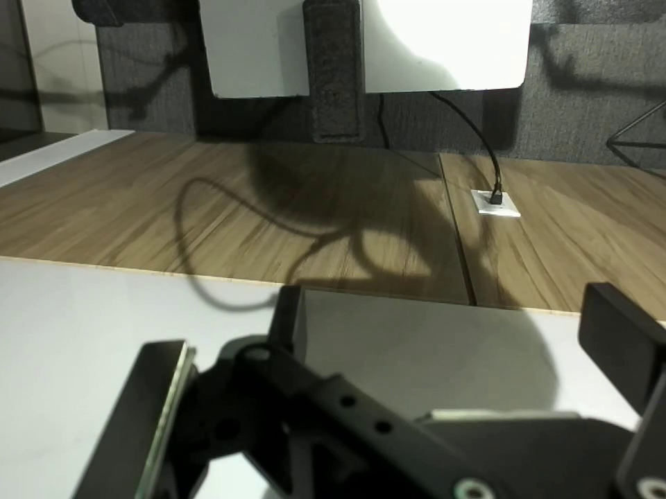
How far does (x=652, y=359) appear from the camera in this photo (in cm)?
12.2

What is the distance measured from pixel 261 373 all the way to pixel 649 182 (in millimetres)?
1472

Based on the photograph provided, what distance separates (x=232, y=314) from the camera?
66.5 cm

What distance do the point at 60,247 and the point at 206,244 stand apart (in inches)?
8.67

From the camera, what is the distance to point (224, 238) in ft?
2.859

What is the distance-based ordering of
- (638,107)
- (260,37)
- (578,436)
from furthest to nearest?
(638,107) → (260,37) → (578,436)

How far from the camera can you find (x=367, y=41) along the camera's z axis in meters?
0.470

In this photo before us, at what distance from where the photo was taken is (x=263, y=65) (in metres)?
0.493

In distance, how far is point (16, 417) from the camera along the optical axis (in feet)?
1.630

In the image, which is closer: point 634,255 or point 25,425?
point 25,425

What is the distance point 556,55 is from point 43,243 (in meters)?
1.275

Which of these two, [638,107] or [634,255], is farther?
[638,107]

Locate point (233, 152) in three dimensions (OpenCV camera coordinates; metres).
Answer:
(-0.268, -0.263, 1.386)

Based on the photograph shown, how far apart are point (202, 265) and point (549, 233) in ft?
2.081

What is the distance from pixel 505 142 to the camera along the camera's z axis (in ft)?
4.725

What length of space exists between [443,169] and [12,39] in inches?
50.68

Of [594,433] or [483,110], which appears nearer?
[594,433]

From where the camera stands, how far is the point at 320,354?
1.968 ft

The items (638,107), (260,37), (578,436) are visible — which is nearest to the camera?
(578,436)

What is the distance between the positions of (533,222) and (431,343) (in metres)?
0.498

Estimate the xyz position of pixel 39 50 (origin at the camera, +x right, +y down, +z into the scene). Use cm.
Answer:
(-85.0, -58.0, 152.0)

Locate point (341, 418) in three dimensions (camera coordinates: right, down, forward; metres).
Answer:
(0.002, 0.029, 0.086)

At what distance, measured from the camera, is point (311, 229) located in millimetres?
916
